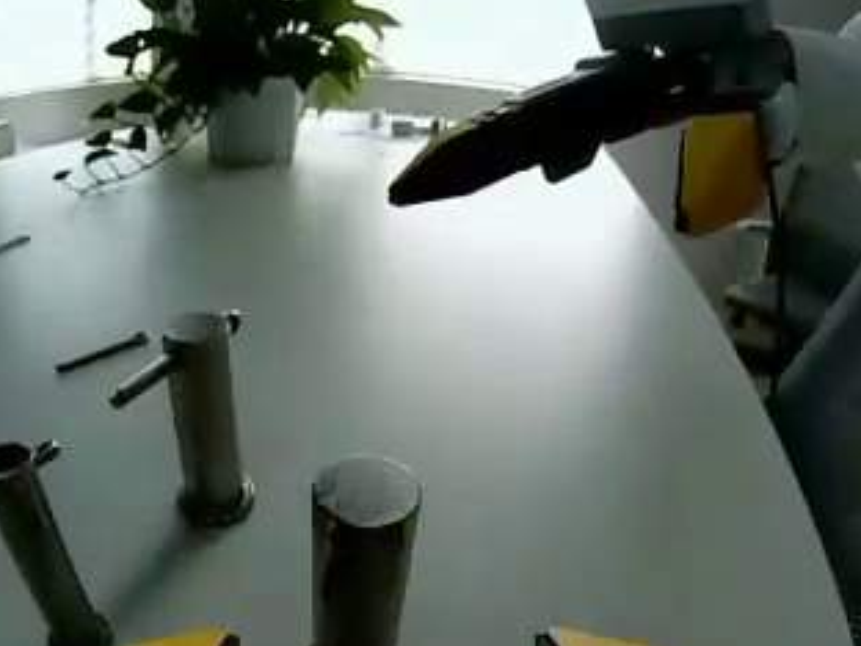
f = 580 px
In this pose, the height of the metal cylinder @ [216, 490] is 64mm.
